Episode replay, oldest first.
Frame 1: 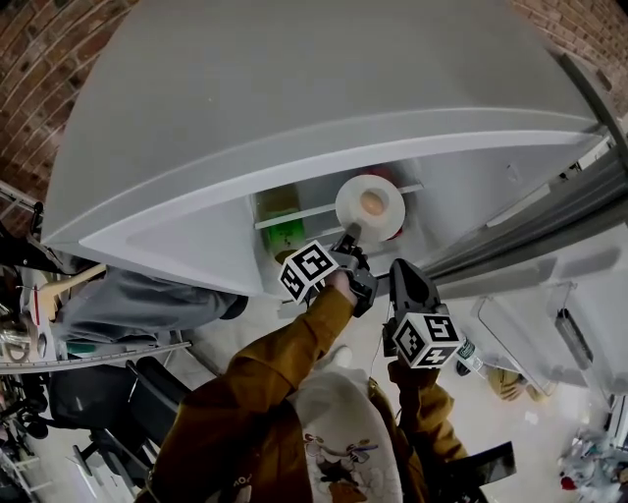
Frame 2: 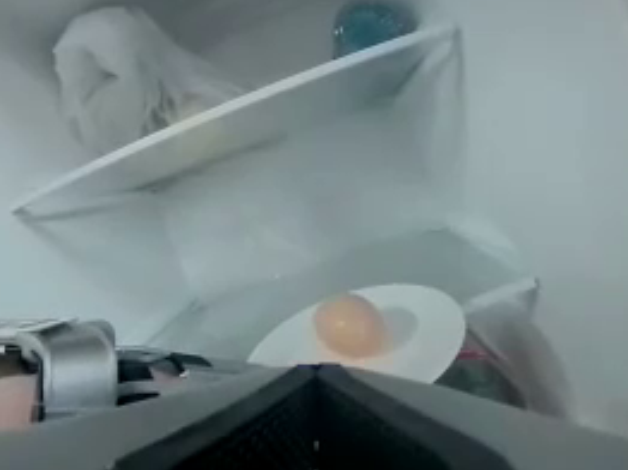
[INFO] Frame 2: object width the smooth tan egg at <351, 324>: 4.8 cm.
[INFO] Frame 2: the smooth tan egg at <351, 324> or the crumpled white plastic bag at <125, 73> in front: The smooth tan egg.
